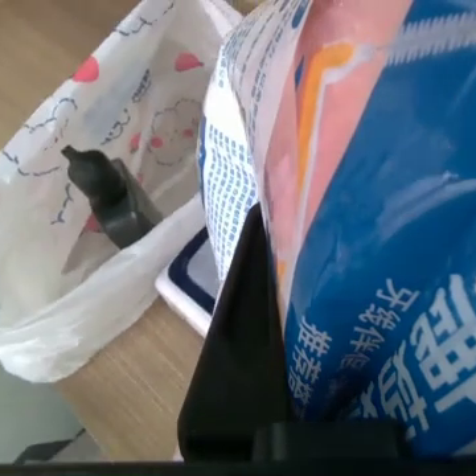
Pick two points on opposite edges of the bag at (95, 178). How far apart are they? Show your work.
Physical size: about 15.9 cm
Edges: (21, 128), (185, 240)
Size in the image = sqrt((185 - 21)^2 + (240 - 128)^2) = 199 px
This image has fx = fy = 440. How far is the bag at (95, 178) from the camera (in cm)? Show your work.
Distance from the camera = focal length * physical size / size in the image = 440 * 15.9 / 199 = 35.2 cm
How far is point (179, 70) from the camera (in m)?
0.439
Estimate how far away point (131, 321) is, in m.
0.383
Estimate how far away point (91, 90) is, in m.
0.369
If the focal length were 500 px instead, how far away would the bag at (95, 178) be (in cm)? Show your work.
Distance from the camera = focal length * physical size / size in the image = 500 * 15.9 / 199 = 39.9 cm
